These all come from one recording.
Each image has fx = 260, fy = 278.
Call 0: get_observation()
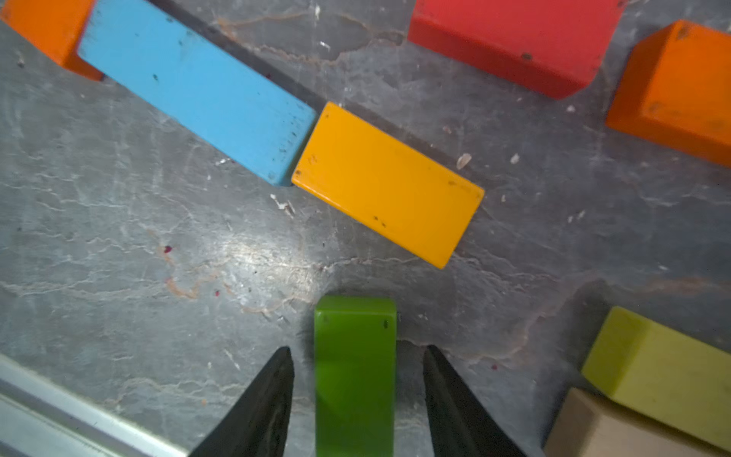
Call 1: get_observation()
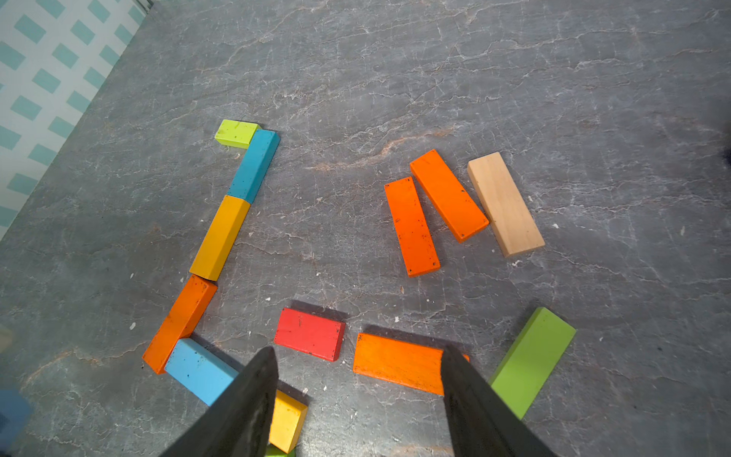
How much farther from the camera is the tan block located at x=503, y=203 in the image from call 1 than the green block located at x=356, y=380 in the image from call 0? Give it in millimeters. 137 mm
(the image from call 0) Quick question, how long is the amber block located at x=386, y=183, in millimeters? approximately 60 mm
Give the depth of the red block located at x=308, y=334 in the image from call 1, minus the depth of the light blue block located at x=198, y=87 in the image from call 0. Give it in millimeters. 141 mm
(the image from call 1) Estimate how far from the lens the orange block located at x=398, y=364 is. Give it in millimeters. approximately 207 mm
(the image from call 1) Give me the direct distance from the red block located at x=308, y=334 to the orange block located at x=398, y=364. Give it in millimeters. approximately 82 mm
